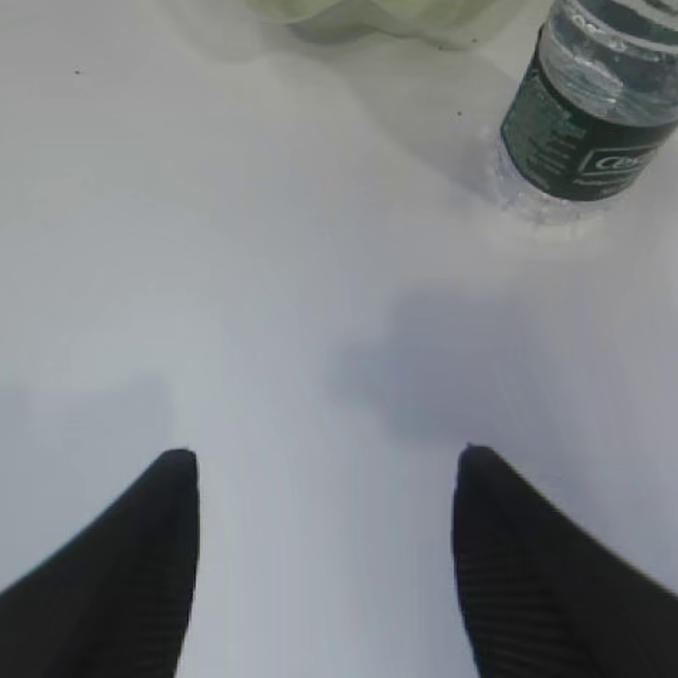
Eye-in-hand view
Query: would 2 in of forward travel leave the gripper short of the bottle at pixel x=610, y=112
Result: yes
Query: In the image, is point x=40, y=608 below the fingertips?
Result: Yes.
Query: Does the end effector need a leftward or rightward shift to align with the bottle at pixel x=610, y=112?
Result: From what I can see, right.
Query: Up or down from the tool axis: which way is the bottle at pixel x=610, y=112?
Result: It's up.
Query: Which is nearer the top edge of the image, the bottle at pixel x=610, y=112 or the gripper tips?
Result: The bottle at pixel x=610, y=112 is closer to the top edge than the gripper tips.
